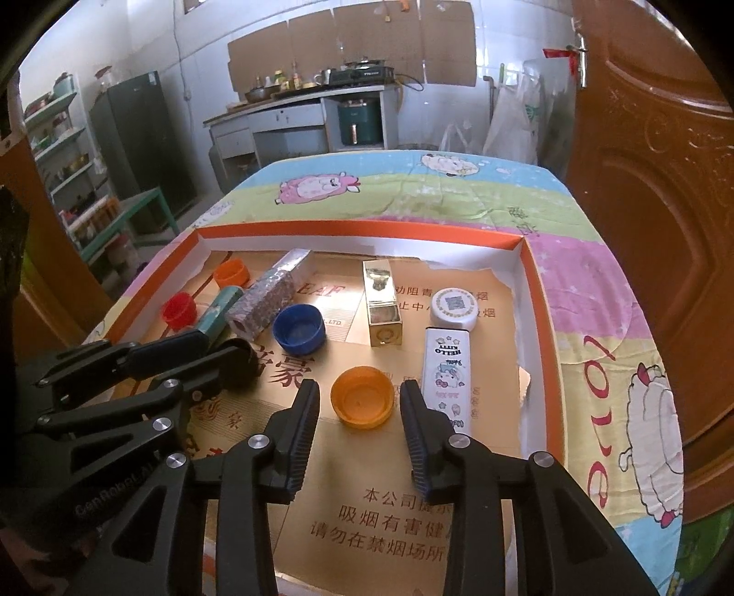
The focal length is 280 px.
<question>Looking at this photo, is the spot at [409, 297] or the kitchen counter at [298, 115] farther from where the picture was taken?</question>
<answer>the kitchen counter at [298, 115]</answer>
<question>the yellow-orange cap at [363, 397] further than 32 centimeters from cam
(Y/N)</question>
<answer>N</answer>
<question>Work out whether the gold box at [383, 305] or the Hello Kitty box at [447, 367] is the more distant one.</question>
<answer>the gold box</answer>
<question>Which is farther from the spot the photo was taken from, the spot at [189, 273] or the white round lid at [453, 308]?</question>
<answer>the spot at [189, 273]</answer>
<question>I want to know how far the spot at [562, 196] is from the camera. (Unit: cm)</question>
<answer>29.6 centimeters</answer>
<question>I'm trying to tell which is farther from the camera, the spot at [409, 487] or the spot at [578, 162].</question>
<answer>the spot at [578, 162]</answer>
